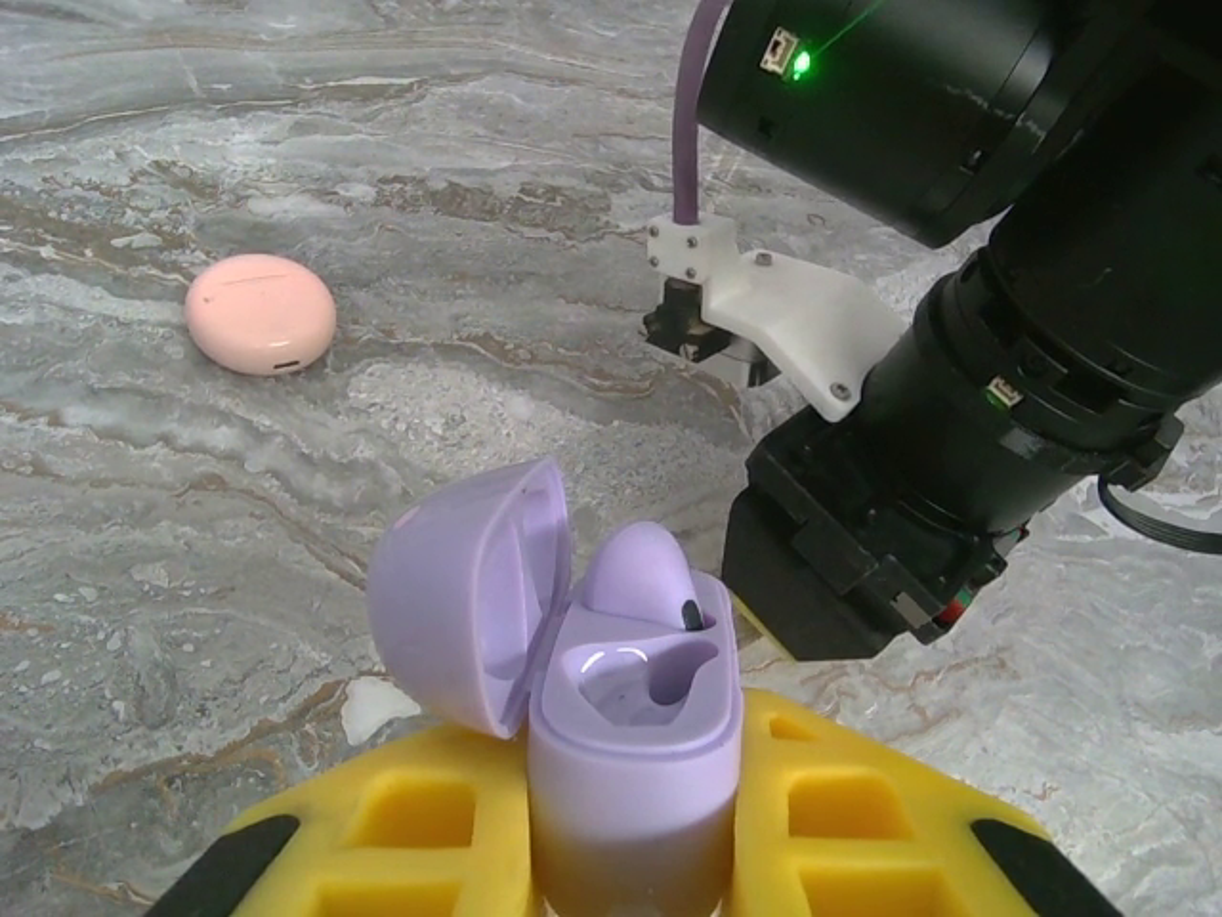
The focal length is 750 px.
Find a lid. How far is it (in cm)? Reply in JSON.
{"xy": [468, 574], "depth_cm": 6.3}
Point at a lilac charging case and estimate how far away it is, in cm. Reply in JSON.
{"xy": [485, 629], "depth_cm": 6.5}
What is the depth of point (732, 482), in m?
0.312
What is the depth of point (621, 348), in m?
0.335
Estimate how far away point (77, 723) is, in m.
0.191
